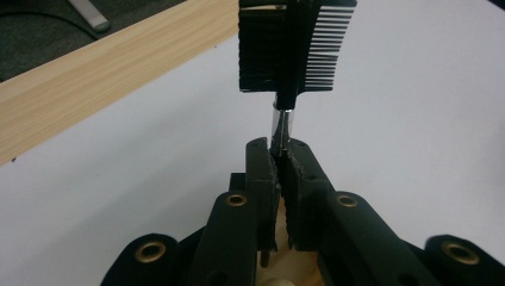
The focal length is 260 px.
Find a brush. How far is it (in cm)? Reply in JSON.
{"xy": [292, 30], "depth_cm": 7.9}
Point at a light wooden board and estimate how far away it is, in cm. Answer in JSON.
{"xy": [51, 97], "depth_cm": 24.6}
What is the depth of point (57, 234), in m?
0.18
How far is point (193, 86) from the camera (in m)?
0.25
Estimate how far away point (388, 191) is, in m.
0.23
